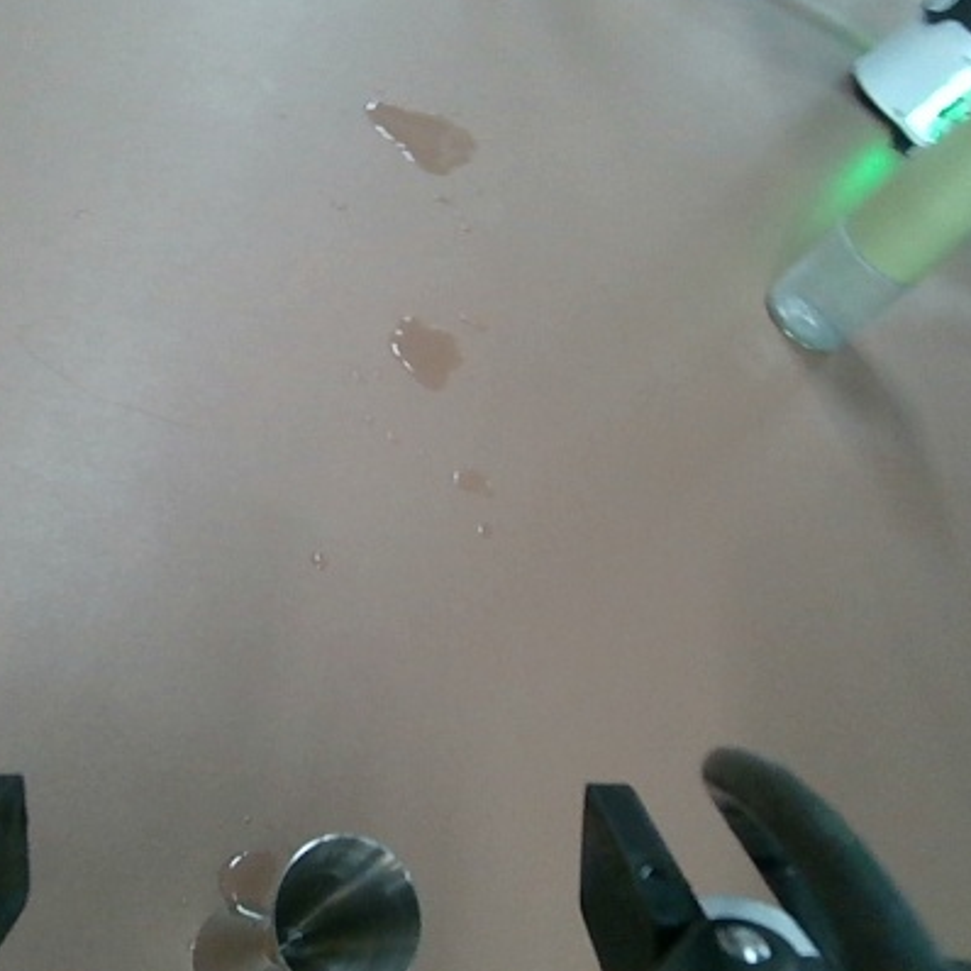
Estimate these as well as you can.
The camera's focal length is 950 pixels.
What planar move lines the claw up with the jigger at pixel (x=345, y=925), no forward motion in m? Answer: 0.004 m to the right; 0.091 m down
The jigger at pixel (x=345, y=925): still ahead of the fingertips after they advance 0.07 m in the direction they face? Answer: yes
